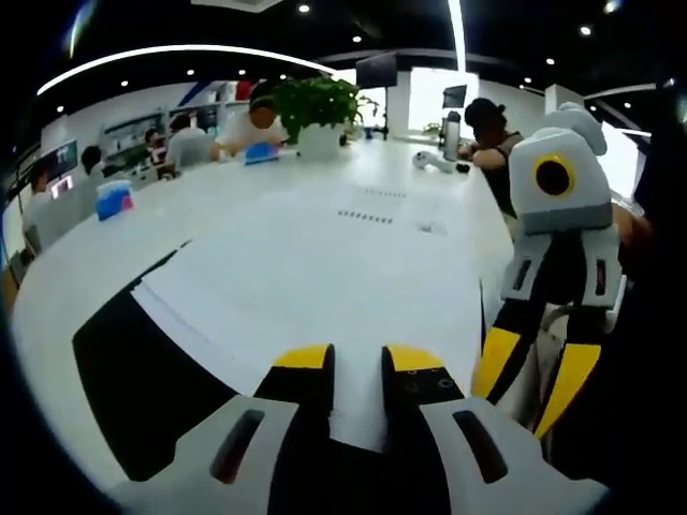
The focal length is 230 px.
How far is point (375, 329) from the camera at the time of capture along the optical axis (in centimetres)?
13.6

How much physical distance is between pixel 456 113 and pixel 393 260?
3.050ft

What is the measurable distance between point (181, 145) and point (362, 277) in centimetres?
233.2

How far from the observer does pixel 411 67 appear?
12.656 feet

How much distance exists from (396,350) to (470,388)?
4.9 cm

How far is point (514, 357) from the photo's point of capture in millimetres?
84

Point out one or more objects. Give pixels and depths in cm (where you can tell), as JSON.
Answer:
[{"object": "table", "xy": [408, 177], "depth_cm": 51.9}, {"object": "bottle", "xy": [452, 134], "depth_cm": 83.2}, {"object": "black cover", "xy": [140, 376]}, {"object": "potted plant", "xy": [319, 107], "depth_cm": 58.2}, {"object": "broad white page", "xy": [322, 268], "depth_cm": 18.9}, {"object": "blue box", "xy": [113, 199]}]

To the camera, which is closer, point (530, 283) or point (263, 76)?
point (530, 283)

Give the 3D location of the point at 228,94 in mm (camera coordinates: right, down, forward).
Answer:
(-2723, -3377, 3475)

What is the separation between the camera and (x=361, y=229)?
0.252 meters

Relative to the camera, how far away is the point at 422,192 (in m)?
0.409

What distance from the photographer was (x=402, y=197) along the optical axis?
1.149ft

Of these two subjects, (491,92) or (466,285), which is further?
(491,92)

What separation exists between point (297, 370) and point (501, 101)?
19.254ft

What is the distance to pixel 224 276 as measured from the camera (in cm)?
17.6

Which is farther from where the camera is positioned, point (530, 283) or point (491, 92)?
point (491, 92)

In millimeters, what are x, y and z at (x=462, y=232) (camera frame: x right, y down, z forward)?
(132, -23, 255)

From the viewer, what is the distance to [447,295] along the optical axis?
0.530 ft
